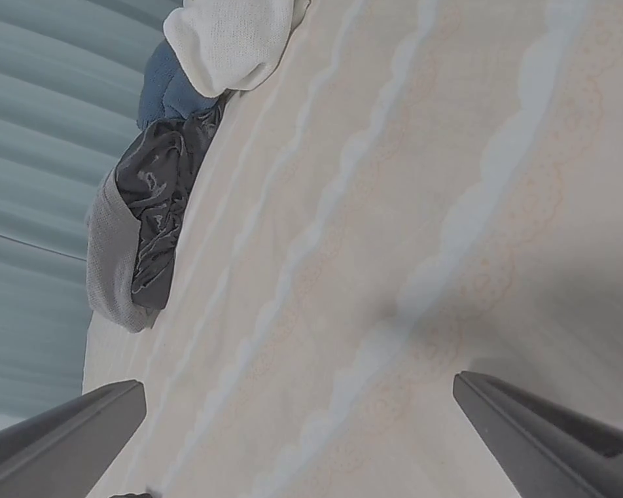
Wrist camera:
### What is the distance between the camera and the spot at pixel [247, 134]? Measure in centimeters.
The distance between the lens and the spot at pixel [247, 134] is 30.4 centimeters.

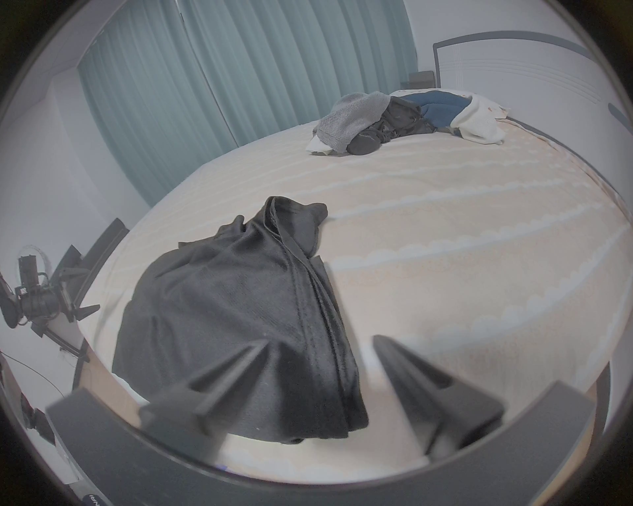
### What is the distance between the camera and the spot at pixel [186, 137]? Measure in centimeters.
The distance between the lens and the spot at pixel [186, 137] is 118.8 centimeters.

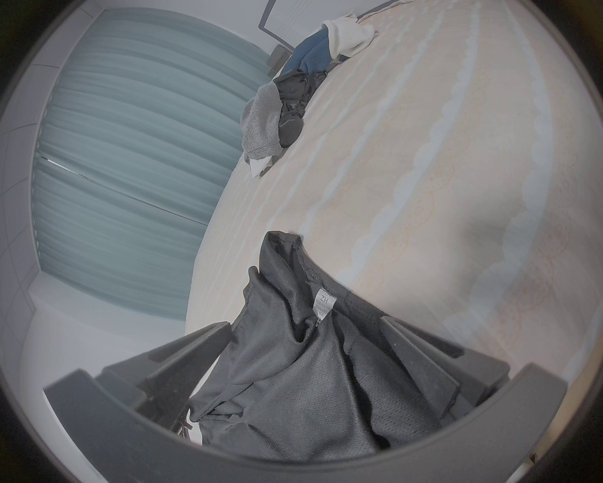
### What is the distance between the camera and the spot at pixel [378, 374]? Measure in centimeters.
The distance between the lens and the spot at pixel [378, 374] is 6.6 centimeters.

